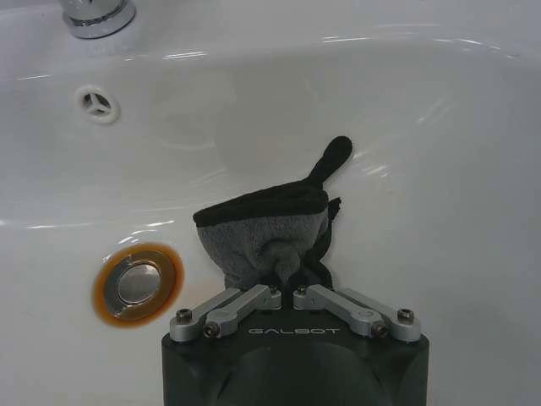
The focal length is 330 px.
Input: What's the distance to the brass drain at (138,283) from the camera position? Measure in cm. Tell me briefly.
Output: It's 25.2 centimetres away.
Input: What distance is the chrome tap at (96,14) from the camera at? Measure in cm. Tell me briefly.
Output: Roughly 22.3 centimetres from the viewpoint.
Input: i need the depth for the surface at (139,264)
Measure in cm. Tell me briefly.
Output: Its depth is about 25.9 centimetres.
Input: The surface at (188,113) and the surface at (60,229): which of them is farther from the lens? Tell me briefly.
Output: The surface at (60,229) is more distant.
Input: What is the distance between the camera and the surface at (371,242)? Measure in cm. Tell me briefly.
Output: Estimated at 23.3 centimetres.
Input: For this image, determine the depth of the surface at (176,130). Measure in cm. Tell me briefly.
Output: The camera is 24.4 centimetres from the surface at (176,130).
